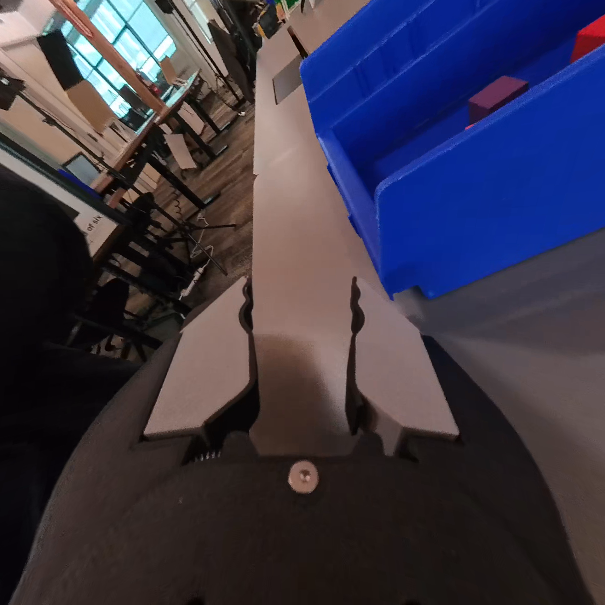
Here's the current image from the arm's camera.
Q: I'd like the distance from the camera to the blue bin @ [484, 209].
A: The range from the camera to the blue bin @ [484, 209] is 10.0 cm.
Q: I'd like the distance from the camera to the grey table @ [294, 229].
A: The range from the camera to the grey table @ [294, 229] is 28.6 cm.
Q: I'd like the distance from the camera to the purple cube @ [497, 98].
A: The range from the camera to the purple cube @ [497, 98] is 17.5 cm.
